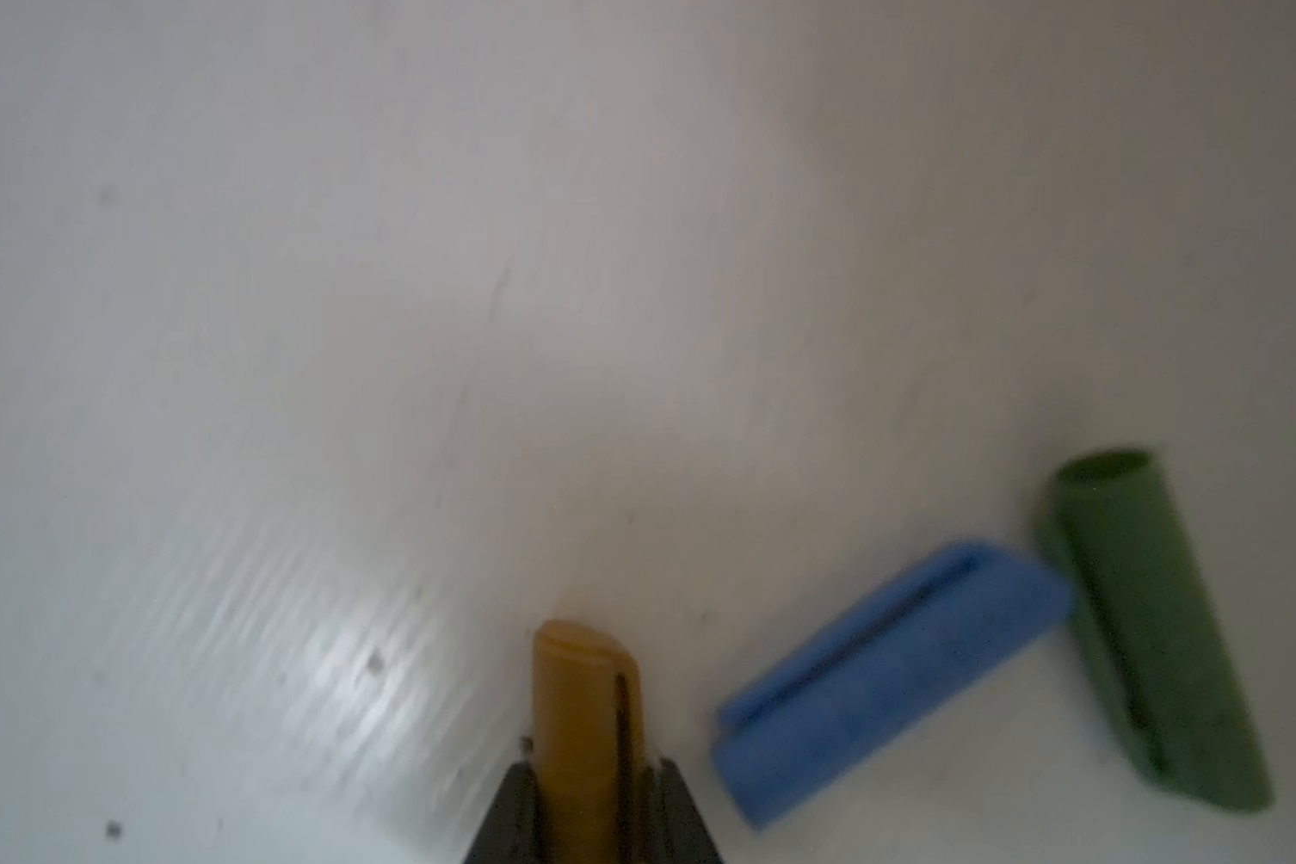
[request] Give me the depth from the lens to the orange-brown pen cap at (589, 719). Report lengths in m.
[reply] Roughly 0.084 m.
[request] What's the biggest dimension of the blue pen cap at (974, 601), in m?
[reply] Roughly 0.056 m.
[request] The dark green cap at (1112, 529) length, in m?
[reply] Roughly 0.057 m.
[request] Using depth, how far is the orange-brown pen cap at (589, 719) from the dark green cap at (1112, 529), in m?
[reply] Roughly 0.081 m.
